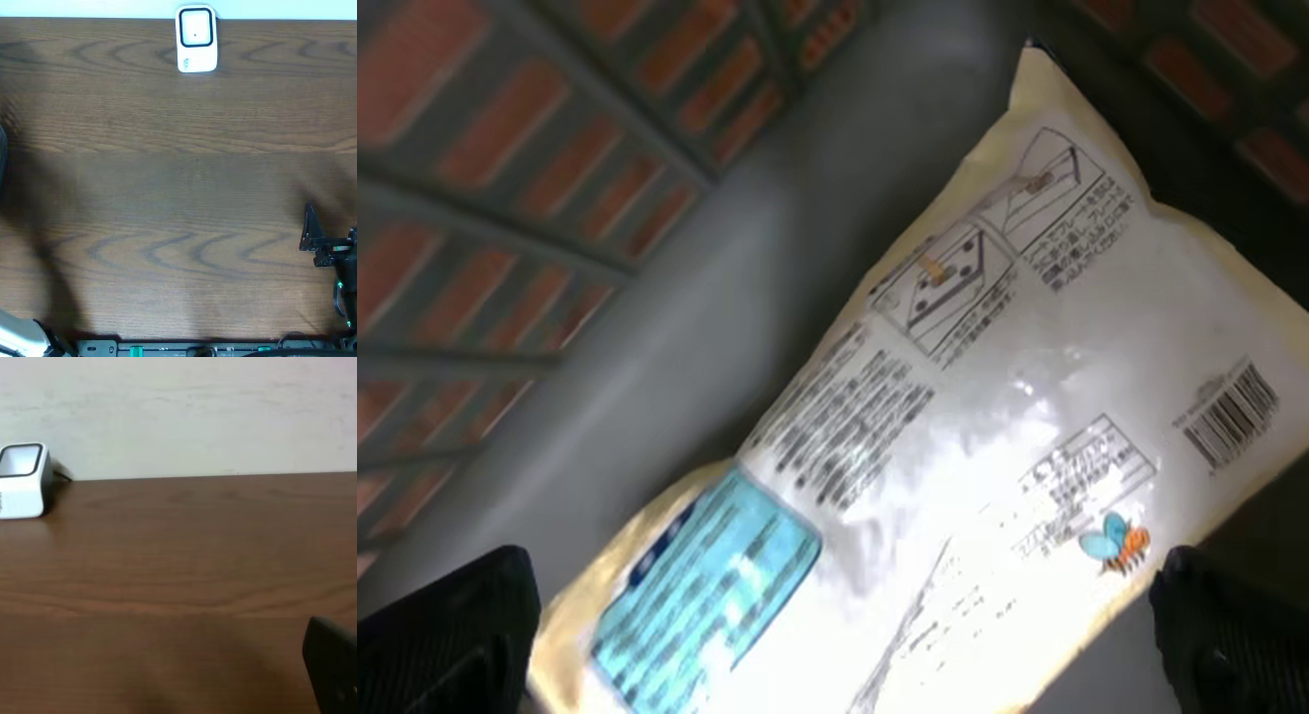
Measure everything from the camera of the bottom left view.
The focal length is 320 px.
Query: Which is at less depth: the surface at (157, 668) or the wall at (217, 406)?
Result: The surface at (157, 668)
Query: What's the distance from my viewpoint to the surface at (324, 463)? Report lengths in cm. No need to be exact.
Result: ~60cm
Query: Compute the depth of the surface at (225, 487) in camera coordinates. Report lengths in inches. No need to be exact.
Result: ~22in
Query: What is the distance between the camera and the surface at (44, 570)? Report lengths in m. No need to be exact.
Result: ~0.37m
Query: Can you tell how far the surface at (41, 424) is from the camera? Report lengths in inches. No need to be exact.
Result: ~21in
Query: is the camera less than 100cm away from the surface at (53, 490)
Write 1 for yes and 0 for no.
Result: 1
